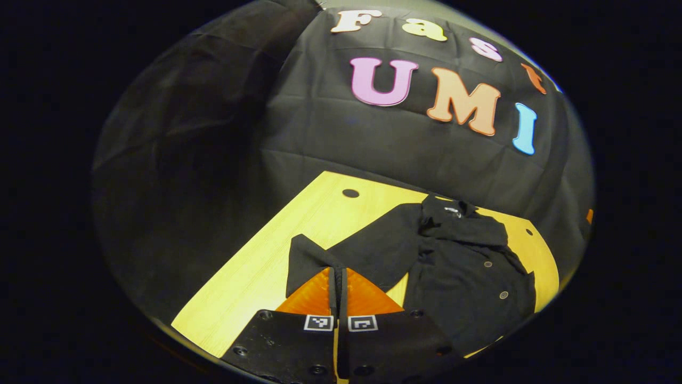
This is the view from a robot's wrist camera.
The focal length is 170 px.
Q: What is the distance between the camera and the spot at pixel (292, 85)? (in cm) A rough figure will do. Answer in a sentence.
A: The spot at pixel (292, 85) sits about 64 centimetres away.
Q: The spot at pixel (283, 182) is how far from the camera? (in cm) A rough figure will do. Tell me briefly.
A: Close to 87 centimetres.
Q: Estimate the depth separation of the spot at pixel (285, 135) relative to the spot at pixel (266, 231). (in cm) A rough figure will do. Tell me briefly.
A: Approximately 47 centimetres.
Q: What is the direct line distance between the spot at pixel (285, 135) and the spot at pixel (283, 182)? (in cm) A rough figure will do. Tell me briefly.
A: ~28 centimetres
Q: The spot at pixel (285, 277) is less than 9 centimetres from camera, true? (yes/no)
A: no
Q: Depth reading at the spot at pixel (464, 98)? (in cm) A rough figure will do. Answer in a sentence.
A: It's roughly 44 centimetres from the lens.
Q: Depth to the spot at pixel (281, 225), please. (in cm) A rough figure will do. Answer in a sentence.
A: The depth is 30 centimetres.
